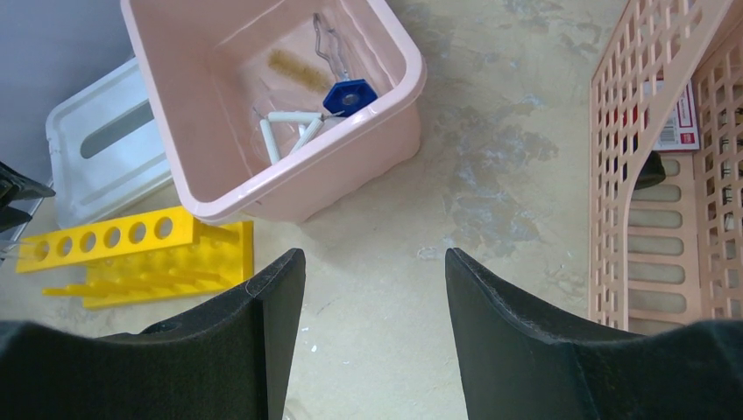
**Question:** Robot, how far are your fingertips from the pink tub at [205, 43]? A rough figure will do.
**Answer:** 43 cm away.

**Question:** teleop check: sideways distance from claw to the brush at [287, 63]? A rough figure will do.
**Answer:** Just about 11 cm to the left.

**Question:** camera to the brush at [287, 63] distance pls
A rough figure will do.
**Answer:** The brush at [287, 63] sits about 48 cm away.

